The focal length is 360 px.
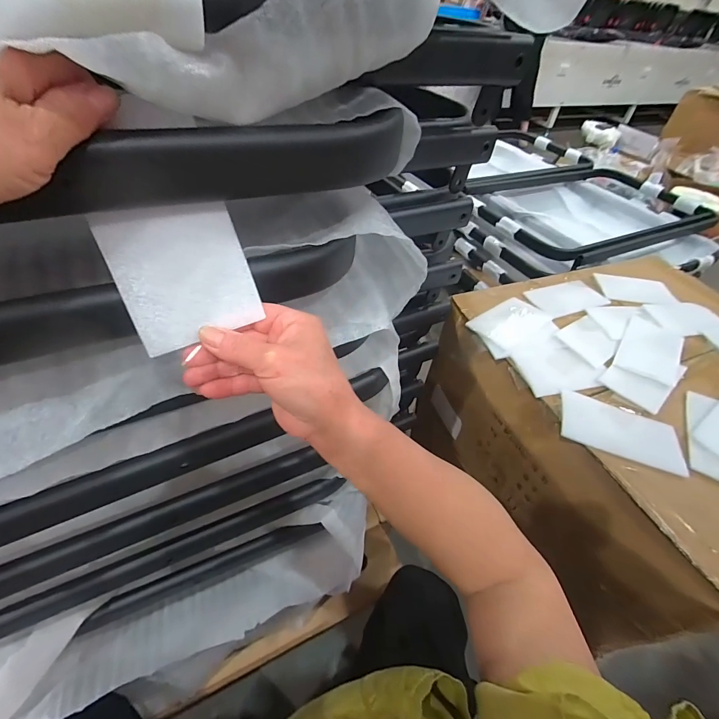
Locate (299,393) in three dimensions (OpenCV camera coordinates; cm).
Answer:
(-3.7, 2.1, 22.5)

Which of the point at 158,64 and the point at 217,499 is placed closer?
the point at 158,64

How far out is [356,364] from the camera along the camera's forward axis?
0.41 m

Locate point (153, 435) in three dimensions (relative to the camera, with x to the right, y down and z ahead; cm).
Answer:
(-18.8, 6.9, 33.1)

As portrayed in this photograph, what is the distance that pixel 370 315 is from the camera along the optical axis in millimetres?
350

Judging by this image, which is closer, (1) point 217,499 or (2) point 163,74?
(2) point 163,74

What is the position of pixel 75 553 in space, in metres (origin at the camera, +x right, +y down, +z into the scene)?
(-0.268, 0.183, 0.343)

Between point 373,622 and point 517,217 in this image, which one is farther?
point 517,217

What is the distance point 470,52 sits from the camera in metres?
0.34

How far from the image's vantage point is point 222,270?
24.3cm

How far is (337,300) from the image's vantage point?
359mm

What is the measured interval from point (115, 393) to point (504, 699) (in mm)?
309

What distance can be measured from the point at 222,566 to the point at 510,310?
0.60 m

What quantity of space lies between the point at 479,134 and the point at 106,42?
1.252 feet

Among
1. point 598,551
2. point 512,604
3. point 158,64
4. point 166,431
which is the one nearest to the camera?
point 158,64

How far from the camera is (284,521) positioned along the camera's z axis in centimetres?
51.1

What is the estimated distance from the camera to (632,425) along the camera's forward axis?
474 millimetres

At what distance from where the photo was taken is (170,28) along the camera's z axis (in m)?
0.16

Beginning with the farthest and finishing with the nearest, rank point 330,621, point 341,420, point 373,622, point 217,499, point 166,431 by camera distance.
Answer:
point 330,621 > point 373,622 > point 217,499 > point 166,431 > point 341,420

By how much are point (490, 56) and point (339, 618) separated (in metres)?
0.85

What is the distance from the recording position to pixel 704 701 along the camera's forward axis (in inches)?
30.07

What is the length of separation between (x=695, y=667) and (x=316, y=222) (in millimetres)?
1182

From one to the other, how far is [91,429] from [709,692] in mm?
1235
